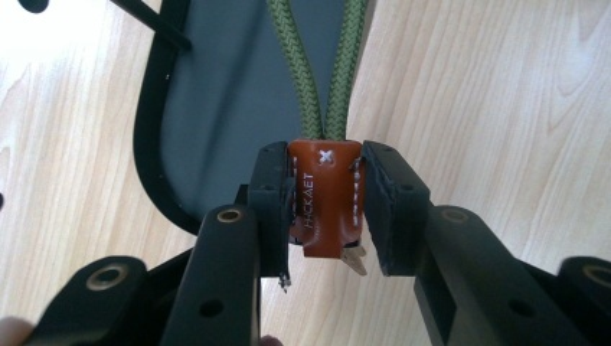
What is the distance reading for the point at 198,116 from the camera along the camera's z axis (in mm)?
271

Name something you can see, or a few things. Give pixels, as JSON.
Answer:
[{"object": "green braided cord", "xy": [300, 80]}]

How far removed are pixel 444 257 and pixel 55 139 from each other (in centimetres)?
34.6

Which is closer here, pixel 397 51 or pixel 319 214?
pixel 319 214

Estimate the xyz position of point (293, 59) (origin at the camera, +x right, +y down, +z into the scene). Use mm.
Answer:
(-4, -38, 105)

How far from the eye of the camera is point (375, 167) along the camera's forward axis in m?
0.09

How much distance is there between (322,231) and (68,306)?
68 mm

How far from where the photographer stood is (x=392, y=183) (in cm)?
8.1

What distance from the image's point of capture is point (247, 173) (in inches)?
10.65

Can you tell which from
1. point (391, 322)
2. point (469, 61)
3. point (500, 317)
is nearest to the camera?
point (500, 317)

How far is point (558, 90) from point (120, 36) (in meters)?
0.37

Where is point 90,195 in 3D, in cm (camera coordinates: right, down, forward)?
(-20.0, 2.0, 28.8)

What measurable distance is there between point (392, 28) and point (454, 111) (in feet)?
0.28

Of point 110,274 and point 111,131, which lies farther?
point 111,131

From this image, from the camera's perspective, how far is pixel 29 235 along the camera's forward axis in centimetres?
29.6

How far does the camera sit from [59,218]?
292 millimetres

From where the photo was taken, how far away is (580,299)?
0.06 meters

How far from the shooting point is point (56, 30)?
0.916 ft
